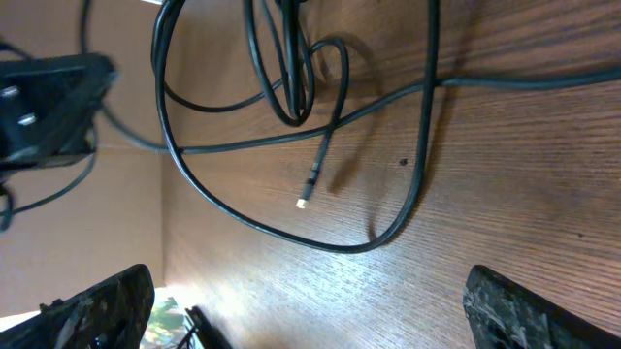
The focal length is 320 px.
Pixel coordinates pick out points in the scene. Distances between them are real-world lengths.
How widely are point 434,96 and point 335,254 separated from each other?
0.471 ft

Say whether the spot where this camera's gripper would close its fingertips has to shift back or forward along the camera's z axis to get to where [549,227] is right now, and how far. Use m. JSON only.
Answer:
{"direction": "forward", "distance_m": 0.040}

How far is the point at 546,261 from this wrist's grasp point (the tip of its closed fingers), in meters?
0.112

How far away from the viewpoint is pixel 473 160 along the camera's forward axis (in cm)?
16.2

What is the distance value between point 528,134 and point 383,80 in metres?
0.096

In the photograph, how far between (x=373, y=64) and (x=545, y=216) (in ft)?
0.456

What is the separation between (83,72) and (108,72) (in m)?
0.016

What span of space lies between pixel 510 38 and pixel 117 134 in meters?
0.941

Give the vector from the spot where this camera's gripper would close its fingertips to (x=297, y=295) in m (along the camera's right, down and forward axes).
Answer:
(-0.010, 0.084, 0.212)

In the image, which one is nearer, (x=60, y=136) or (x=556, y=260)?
(x=556, y=260)

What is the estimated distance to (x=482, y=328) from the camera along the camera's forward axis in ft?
0.284

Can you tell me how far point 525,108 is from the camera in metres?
0.141

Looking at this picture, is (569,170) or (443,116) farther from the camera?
(443,116)

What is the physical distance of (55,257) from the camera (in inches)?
31.36

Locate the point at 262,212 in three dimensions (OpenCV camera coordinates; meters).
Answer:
(-0.053, 0.046, 0.368)

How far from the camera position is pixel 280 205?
0.330 m

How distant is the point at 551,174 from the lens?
0.134 meters

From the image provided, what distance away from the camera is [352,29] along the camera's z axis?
0.236 m

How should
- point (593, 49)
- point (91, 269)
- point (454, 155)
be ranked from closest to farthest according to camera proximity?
point (593, 49)
point (454, 155)
point (91, 269)

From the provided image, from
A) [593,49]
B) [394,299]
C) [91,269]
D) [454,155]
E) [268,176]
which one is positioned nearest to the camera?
[593,49]

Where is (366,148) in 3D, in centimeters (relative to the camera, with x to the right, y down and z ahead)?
(4.2, -1.7, 22.6)

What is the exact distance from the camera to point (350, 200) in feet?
0.790

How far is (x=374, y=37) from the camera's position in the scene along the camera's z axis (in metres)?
0.218

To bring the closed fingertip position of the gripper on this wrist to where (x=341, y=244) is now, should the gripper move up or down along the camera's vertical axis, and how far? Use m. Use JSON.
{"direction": "down", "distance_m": 0.022}

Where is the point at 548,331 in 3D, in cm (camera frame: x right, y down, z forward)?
(4.9, 3.2, 6.4)

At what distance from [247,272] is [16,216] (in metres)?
0.715

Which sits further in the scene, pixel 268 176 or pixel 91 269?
pixel 91 269
